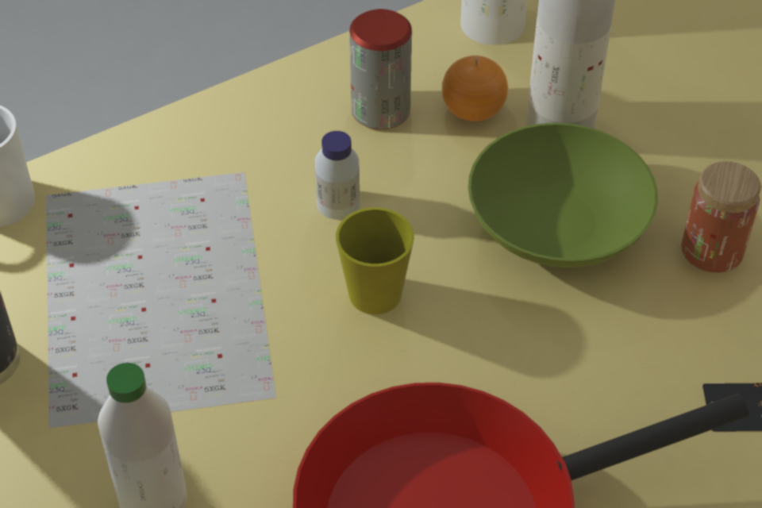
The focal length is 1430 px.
[INFO] the bowl at (562, 194) range from camera: 1.50 meters
[INFO] depth of the can at (380, 68): 1.50 meters
[INFO] the point at (585, 76) vs the point at (147, 479) farther: The point at (585, 76)
[INFO] 3D dist the can at (380, 68) to the point at (693, 36): 0.41 meters
[INFO] camera depth of the point at (371, 28): 1.49 meters
[INFO] farther from lens, the point at (379, 4) or the bottle at (140, 442): The point at (379, 4)
[INFO] range to the point at (198, 360): 1.36 meters
